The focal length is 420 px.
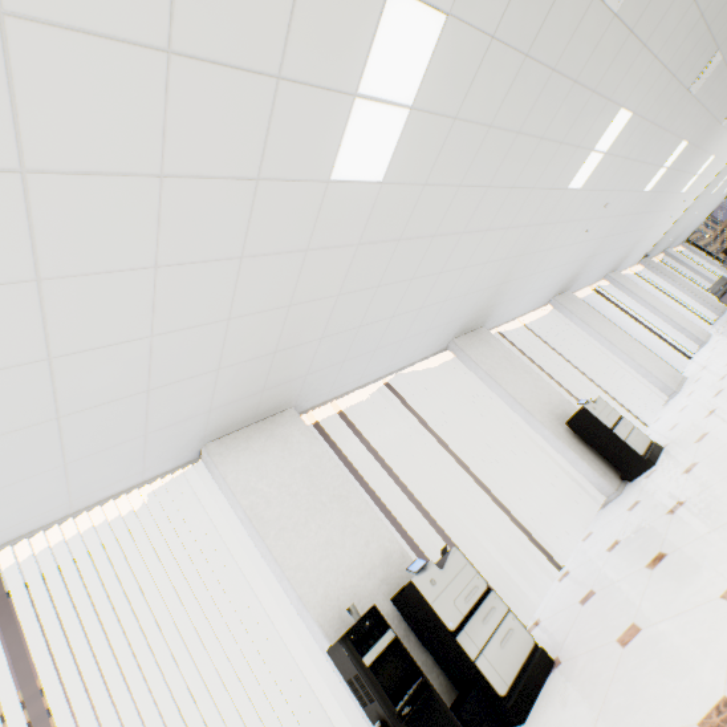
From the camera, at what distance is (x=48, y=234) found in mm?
1802

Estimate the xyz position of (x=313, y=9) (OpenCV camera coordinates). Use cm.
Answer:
(-22, -156, 181)

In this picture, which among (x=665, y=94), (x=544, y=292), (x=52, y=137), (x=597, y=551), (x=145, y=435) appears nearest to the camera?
(x=52, y=137)

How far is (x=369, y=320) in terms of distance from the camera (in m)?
4.25

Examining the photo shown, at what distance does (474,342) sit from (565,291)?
4.38 meters

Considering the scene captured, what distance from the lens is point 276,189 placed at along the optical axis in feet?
7.79

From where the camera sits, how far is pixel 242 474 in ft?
12.5

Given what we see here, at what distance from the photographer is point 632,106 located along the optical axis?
477cm

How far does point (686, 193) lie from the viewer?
11.2 metres

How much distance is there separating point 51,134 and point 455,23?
2157 millimetres

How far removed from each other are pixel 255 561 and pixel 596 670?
258 cm

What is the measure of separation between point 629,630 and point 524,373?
14.2ft

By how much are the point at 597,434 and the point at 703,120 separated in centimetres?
628

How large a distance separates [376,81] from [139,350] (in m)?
2.07

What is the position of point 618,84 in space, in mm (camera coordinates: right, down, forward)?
(2625, -2872, 4157)

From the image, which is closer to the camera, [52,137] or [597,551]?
[52,137]

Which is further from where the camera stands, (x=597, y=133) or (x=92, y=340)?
(x=597, y=133)

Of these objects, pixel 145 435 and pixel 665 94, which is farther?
pixel 665 94

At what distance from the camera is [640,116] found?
513 cm

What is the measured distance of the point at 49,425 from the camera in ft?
8.38

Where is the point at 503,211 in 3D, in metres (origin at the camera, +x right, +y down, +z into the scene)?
(1.52, -1.66, 4.50)

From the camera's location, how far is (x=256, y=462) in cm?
393

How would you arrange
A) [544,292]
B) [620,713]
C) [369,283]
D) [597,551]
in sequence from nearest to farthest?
[620,713]
[369,283]
[597,551]
[544,292]
